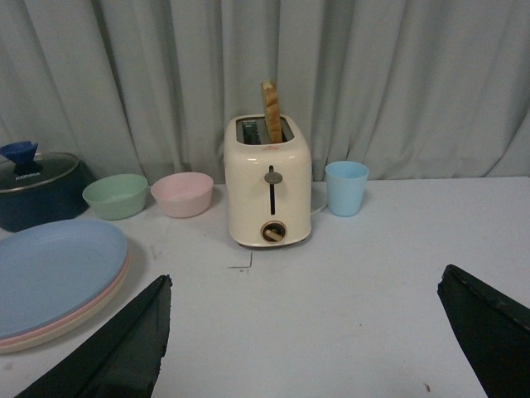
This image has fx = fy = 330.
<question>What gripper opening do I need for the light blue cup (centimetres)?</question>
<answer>6.4</answer>
